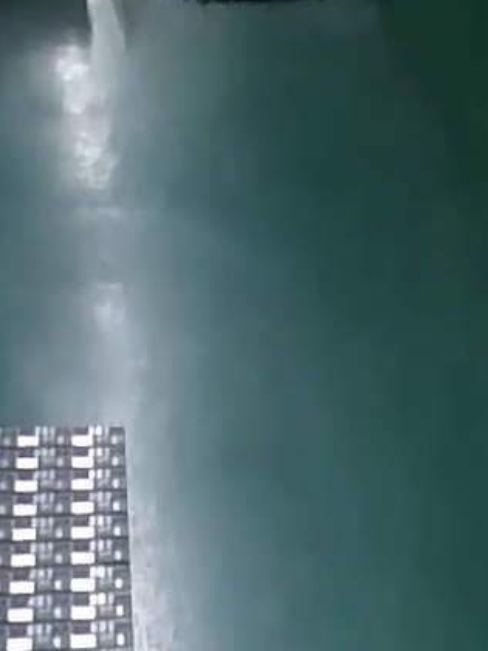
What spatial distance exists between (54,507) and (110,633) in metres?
0.05

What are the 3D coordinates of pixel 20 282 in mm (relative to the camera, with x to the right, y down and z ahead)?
(-98, -19, 452)

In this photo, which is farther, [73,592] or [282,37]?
[282,37]

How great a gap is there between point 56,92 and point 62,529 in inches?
10.26

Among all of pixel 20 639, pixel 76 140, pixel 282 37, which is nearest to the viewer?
pixel 20 639

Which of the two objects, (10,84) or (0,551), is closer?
(0,551)

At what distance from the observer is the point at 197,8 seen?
2.122 ft

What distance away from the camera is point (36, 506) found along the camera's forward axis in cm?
35.9

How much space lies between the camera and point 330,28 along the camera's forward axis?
672mm

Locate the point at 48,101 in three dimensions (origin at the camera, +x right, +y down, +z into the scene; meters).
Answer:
(-0.100, -0.115, 0.523)

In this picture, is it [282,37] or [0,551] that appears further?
[282,37]

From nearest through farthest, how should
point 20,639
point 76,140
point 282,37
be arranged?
1. point 20,639
2. point 76,140
3. point 282,37

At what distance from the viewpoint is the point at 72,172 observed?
509mm

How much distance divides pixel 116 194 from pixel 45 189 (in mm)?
38

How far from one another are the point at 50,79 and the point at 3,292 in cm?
16.0

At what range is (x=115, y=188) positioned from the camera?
0.50 metres

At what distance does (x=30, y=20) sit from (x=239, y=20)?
0.452ft

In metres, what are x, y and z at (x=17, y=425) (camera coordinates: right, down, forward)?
(-0.083, 0.037, 0.379)

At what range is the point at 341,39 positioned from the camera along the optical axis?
0.68 meters

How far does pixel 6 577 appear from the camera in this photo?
340 millimetres

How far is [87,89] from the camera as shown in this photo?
559 millimetres

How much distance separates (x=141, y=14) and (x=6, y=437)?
14.37 inches

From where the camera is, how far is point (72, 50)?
23.20 inches
